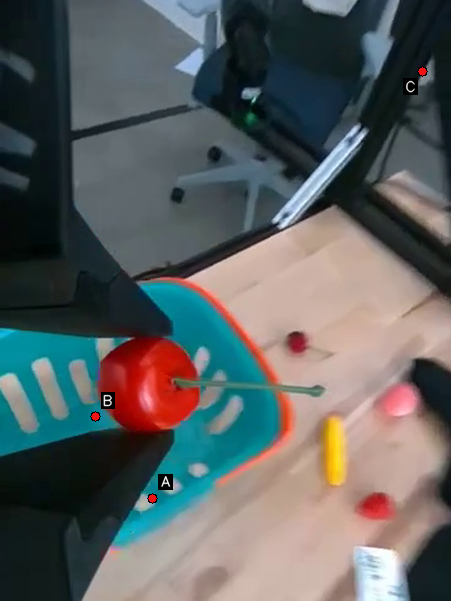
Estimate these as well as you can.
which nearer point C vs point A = point A
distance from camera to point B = 347 mm
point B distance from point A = 88 mm
